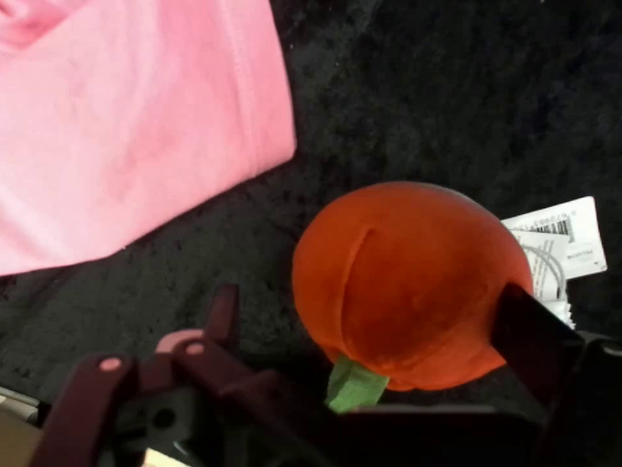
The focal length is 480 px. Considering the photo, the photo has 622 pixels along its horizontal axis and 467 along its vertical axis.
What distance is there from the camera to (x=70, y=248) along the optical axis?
0.196 metres

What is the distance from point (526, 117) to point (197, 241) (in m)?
0.146

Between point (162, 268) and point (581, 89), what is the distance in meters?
0.188

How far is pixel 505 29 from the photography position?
0.183 meters

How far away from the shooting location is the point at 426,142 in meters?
0.197

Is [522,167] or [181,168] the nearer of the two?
[181,168]

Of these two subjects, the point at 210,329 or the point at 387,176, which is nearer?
the point at 210,329

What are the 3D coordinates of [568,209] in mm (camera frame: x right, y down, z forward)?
(105, -10, 203)

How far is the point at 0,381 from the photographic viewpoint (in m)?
0.240

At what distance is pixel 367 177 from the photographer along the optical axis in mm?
203

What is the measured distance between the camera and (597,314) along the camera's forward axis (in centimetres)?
21.6

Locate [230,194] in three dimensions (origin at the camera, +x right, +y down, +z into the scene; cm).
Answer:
(-3.6, -1.7, 20.7)

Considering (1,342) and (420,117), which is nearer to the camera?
(420,117)

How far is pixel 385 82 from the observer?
0.190 meters

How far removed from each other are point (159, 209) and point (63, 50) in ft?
0.216

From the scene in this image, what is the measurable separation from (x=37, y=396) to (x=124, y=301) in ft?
0.257

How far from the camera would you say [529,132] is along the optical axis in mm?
194
